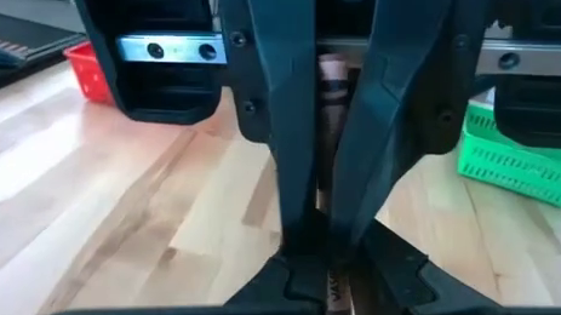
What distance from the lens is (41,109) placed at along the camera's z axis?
0.431 metres

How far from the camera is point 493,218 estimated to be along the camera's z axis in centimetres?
39.0

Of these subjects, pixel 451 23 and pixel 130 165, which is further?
pixel 130 165

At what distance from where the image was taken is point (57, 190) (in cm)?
32.9

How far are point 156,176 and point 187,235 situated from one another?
0.082 metres

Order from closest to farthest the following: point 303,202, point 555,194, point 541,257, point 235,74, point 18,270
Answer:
point 303,202 → point 235,74 → point 18,270 → point 541,257 → point 555,194

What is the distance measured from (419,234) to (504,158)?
0.157 metres

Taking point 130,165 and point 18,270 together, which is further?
point 130,165

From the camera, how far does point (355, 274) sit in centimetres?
8.5

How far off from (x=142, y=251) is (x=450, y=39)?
256 mm

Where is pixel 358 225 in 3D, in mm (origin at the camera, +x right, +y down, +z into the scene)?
(16, 14, 82)

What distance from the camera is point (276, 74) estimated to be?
0.316 ft

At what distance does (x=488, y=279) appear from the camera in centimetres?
31.6

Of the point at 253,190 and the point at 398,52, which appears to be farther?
the point at 253,190

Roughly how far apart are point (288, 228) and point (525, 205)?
17.12 inches

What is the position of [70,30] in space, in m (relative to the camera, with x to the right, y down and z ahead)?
(-1.513, -0.917, 2.916)

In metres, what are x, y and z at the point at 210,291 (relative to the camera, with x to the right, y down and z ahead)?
(-0.047, 0.090, 0.268)

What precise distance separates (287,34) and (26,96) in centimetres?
44.7

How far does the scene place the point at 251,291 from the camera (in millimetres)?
63

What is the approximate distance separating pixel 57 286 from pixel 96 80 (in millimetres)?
260

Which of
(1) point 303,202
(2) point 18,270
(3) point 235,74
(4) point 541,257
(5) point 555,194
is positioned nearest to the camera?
(1) point 303,202

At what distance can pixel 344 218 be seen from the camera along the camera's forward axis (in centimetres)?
8.0

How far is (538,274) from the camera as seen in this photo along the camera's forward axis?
0.329 meters
